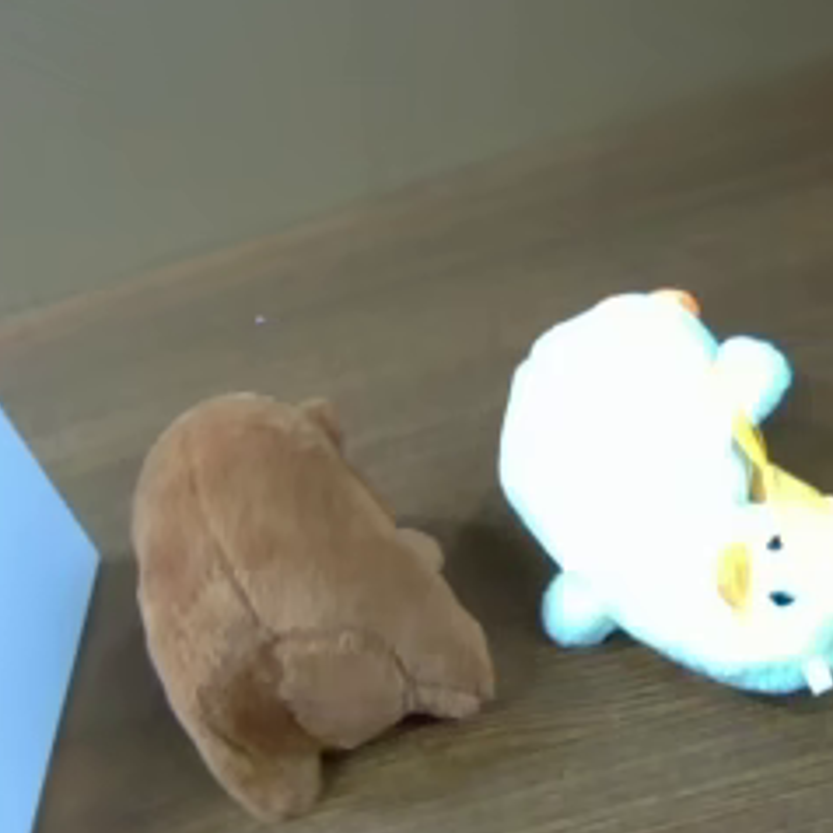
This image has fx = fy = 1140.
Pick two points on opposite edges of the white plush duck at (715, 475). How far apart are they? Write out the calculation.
Real span ≈ 8.9 cm
Edge pixels: (671, 656), (748, 340)
Apparent span = √((748 − 671)² + (656 − 340)²) = 325 px
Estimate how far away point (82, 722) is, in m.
0.35
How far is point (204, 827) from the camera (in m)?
0.31
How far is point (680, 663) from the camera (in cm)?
31.6
